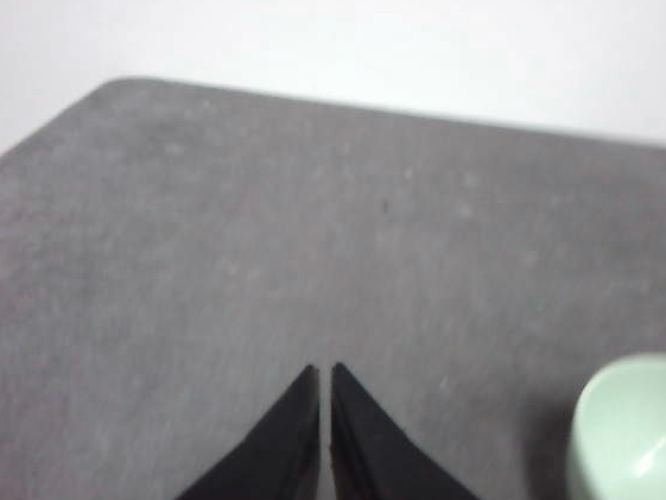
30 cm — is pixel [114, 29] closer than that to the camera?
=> no
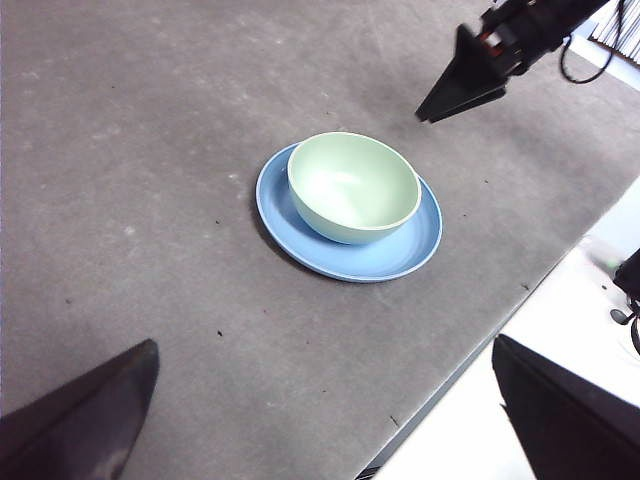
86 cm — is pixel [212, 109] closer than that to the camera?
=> yes
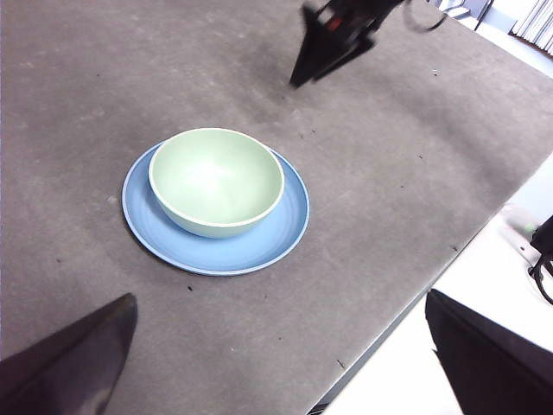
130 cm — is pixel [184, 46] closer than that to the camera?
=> yes
